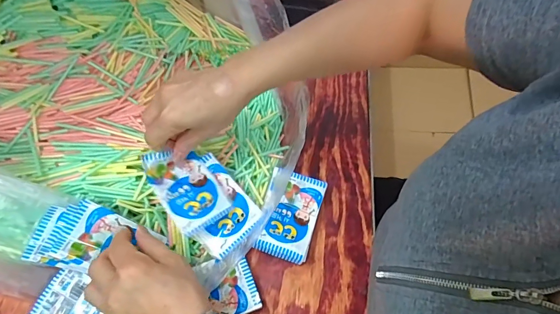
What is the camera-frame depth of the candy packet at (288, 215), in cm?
43.7
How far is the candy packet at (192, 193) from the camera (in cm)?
40.0
